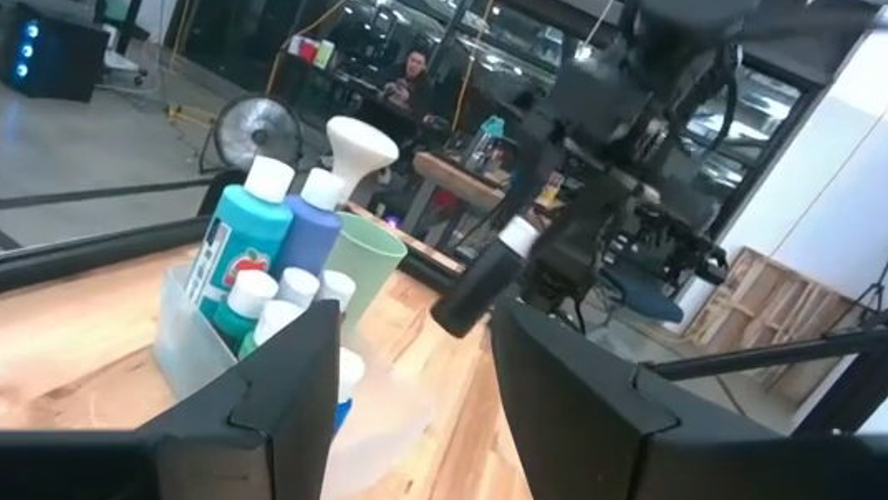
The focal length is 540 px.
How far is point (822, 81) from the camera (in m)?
3.869
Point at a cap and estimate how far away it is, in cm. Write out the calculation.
Position in the image: (270, 174)
Edge pixels: (249, 171), (289, 187)
Size in pixels = sqrt((289 - 249)^2 + (187 - 171)^2) = 43 px
True size ≈ 2.8 cm
Depth = focal length * true size / size in pixels = 540 * 2.8 / 43 = 35.2 cm
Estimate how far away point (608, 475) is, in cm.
6.5
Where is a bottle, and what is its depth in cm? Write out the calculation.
Position in the image: (252, 216)
Edge pixels: (210, 226), (277, 254)
Size in pixels = sqrt((277 - 210)^2 + (254 - 226)^2) = 73 px
True size ≈ 4.7 cm
Depth = focal length * true size / size in pixels = 540 * 4.7 / 73 = 34.8 cm
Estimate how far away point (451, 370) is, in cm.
57.8
